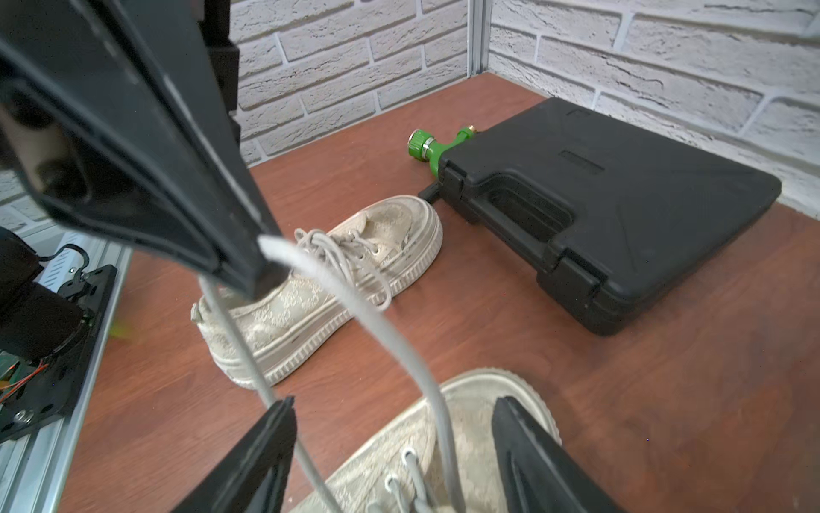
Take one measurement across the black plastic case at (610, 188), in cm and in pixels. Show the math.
Physical size ~ 22.6 cm
Endpoints: (525, 111), (696, 266)
Apparent size = sqrt((696 - 525)**2 + (266 - 111)**2) = 231 px
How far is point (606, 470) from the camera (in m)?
0.183
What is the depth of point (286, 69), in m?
0.538
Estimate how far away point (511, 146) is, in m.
0.314
